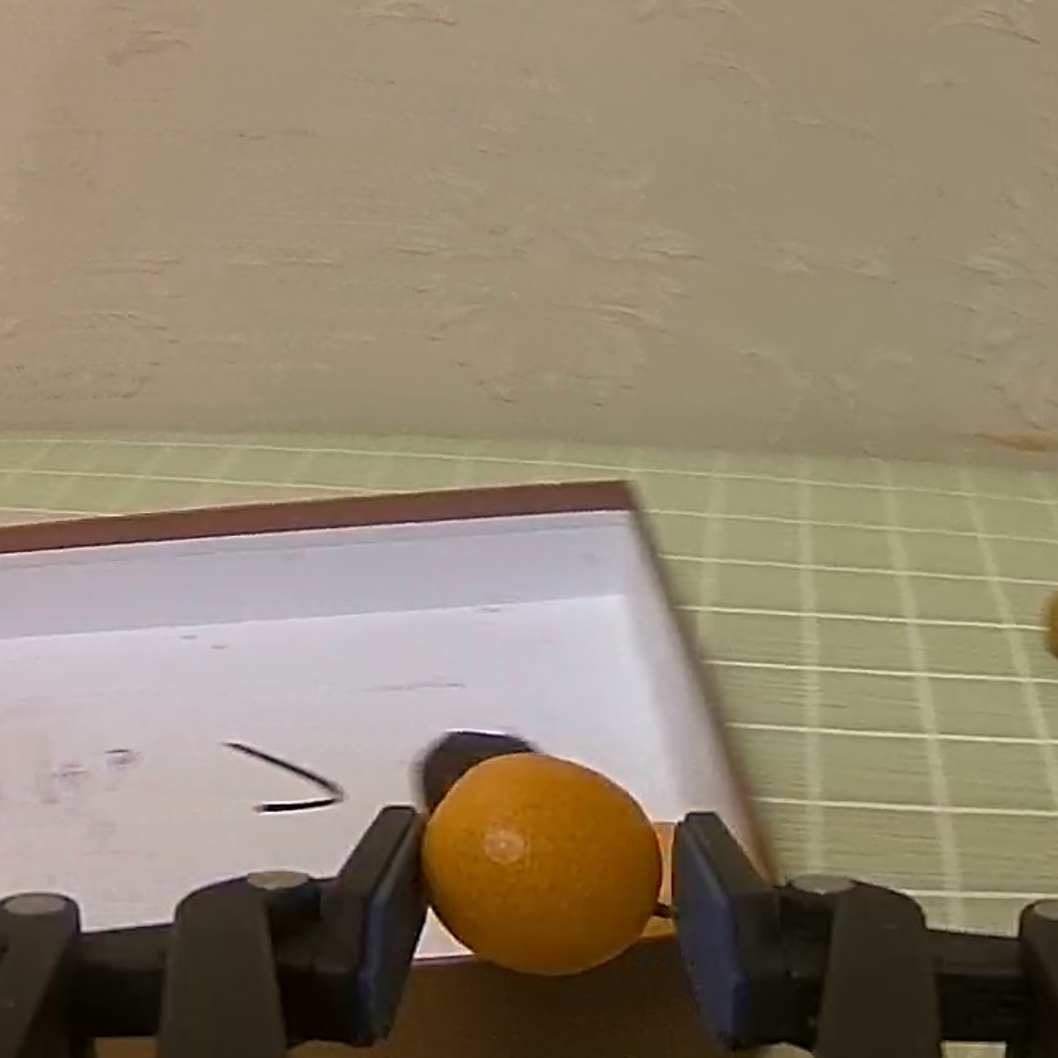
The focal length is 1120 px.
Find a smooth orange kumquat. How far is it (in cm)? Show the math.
Location: (542, 863)
Edge pixels: (431, 819), (651, 913)
Apparent span = √((651 - 431)² + (913 - 819)²) = 239 px
Actual span ≈ 3.2 cm
Distance = focal length × actual span / apparent span = 1120 × 3.2 / 239 = 15.0 cm
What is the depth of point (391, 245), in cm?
51.7
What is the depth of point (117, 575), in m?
0.377
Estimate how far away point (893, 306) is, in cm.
49.4
